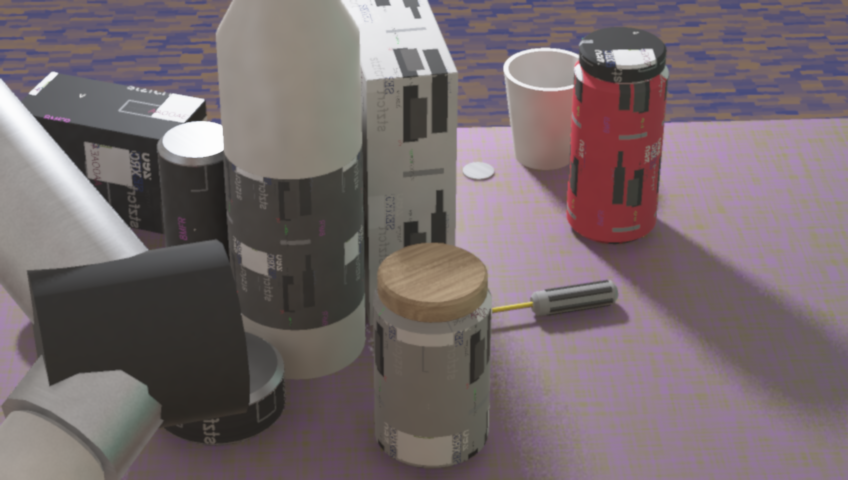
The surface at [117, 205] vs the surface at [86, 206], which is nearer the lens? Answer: The surface at [117, 205] and the surface at [86, 206] differ in depth, and the closer of them is the surface at [86, 206].
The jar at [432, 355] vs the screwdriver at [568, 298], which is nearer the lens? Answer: The jar at [432, 355] and the screwdriver at [568, 298] differ in depth, and the closer of them is the jar.
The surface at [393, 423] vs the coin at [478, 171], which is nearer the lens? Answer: The surface at [393, 423] and the coin at [478, 171] differ in depth, and the closer of them is the surface at [393, 423].
